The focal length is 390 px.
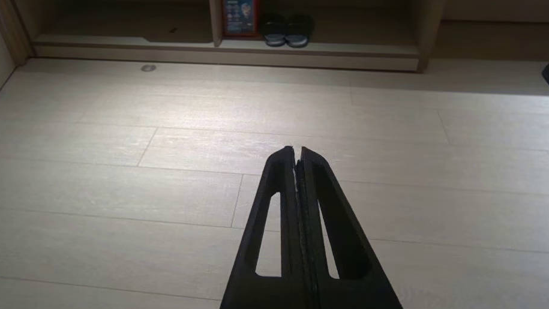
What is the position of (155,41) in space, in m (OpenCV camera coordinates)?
(-0.489, -0.462, 1.609)

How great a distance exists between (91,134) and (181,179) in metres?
0.393

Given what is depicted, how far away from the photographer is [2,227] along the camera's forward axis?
964mm

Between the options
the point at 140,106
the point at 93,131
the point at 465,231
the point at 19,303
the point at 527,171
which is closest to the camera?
the point at 19,303

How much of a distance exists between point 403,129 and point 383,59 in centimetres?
38.4

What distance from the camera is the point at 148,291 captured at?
82.6 centimetres

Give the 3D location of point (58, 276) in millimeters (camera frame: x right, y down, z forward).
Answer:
(-493, 279, 855)

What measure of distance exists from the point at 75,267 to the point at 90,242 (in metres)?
0.070

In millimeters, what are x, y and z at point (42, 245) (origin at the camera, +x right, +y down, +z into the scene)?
(-569, 223, 921)

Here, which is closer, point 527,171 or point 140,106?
point 527,171

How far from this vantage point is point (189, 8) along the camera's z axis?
1.855 m

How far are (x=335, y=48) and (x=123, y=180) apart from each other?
944mm

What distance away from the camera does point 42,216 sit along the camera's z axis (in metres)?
0.989

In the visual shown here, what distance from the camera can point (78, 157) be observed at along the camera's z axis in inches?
45.73

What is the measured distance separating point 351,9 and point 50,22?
1359mm

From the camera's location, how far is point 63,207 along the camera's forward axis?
1.013 metres

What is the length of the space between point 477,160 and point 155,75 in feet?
3.848

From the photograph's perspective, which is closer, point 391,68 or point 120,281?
point 120,281

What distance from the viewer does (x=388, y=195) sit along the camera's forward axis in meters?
1.051

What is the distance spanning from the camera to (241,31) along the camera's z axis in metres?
1.614

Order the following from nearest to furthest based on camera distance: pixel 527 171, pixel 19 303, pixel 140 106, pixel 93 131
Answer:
pixel 19 303 < pixel 527 171 < pixel 93 131 < pixel 140 106

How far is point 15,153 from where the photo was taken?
117.9 cm

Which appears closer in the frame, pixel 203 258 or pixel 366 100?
pixel 203 258
